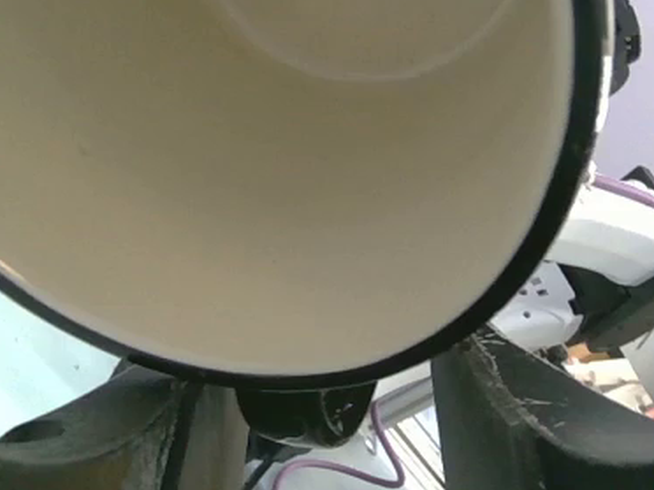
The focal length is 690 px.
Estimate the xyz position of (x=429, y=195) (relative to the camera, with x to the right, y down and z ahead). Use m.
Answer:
(0.017, -0.008, 0.113)

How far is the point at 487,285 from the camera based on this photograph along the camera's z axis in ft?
0.265

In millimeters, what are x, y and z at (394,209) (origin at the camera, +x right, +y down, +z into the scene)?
(12, -6, 116)

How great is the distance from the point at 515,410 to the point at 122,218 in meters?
0.068

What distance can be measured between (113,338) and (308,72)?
0.069m

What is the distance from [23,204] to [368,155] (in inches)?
2.34

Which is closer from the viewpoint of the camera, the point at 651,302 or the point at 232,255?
the point at 232,255

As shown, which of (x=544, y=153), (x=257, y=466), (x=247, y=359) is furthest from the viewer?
(x=257, y=466)

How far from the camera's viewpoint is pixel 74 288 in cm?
10.1

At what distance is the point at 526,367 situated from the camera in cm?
9.6

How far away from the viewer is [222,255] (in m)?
0.114

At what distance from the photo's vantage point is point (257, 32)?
0.140m

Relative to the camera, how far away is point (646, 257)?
460mm

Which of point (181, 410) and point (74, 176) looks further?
point (74, 176)

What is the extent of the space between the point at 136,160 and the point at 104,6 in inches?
1.11

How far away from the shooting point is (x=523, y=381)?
9.0cm

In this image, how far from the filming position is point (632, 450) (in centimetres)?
6.2

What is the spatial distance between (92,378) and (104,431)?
0.471 metres

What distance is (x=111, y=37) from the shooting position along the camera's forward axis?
121 millimetres

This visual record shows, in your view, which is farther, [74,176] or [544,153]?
[74,176]

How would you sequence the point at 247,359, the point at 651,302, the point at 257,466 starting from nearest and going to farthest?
1. the point at 247,359
2. the point at 651,302
3. the point at 257,466

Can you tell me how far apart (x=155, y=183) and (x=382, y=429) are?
77.7cm

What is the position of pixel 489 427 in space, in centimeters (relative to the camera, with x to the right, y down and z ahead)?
(2.0, 2.2, 8.5)
